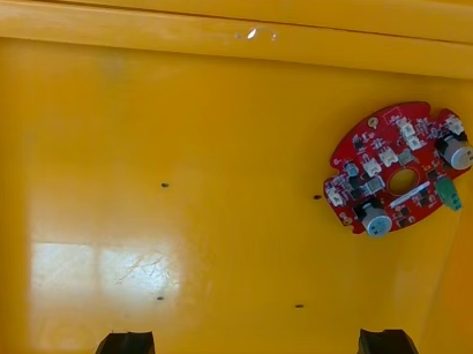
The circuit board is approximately 9 centimetres in width.
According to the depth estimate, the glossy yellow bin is 18 centimetres from the camera.
